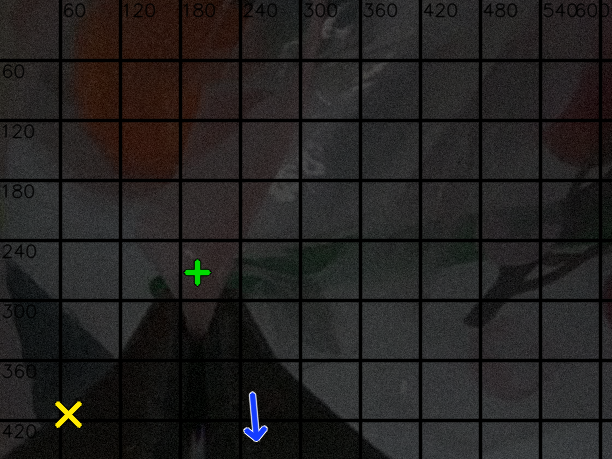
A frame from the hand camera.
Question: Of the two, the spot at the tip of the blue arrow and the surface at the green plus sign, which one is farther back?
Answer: the surface at the green plus sign

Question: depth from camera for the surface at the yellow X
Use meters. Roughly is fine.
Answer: approximately 0.09 meters

